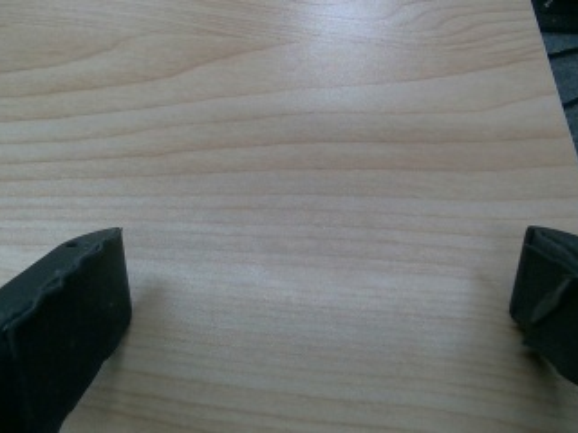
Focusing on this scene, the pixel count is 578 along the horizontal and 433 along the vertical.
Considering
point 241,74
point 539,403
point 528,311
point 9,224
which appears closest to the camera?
point 528,311

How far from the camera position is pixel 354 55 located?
16.5 cm

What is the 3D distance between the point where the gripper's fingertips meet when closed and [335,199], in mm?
27

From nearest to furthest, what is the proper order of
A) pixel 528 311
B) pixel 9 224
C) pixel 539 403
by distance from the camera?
pixel 528 311, pixel 539 403, pixel 9 224

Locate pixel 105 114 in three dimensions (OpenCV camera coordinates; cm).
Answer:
(-7.2, -4.0, 15.3)

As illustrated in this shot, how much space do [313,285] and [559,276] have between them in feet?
0.21

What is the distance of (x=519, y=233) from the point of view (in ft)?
0.43

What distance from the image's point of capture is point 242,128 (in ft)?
0.49

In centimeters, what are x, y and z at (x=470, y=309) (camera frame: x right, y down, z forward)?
(5.5, 2.8, 11.9)

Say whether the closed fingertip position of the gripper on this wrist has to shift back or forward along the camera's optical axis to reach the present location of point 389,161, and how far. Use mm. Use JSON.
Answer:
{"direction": "forward", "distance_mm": 29}

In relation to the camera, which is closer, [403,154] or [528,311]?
[528,311]

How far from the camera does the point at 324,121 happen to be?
0.15m

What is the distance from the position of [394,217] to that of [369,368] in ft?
0.16

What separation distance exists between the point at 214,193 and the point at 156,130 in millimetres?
37

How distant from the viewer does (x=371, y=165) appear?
5.56 inches

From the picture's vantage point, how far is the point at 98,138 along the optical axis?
0.15m

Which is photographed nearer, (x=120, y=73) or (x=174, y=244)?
(x=174, y=244)

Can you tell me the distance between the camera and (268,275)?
0.407 ft

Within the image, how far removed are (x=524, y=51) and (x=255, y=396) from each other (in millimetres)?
172

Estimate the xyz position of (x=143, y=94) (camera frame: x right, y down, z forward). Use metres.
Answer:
(-0.059, -0.049, 0.157)

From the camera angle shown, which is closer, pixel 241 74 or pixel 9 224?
pixel 9 224

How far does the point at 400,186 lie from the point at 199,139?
0.07 meters

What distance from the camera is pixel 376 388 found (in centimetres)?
11.0

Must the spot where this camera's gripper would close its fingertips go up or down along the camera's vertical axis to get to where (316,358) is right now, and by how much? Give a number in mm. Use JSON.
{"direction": "down", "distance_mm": 34}

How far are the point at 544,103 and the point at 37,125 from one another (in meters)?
0.20

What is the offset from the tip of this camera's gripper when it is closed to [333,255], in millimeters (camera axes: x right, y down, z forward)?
(6, 6, 14)

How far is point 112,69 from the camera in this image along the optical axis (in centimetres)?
16.4
